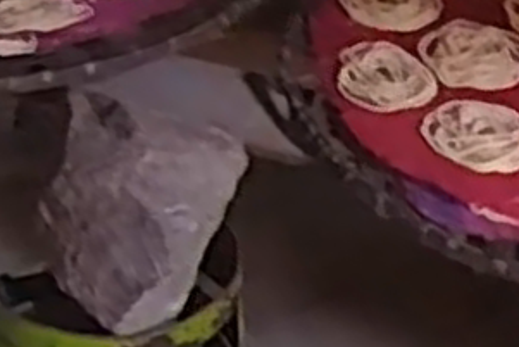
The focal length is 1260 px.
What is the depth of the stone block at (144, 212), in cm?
79.1
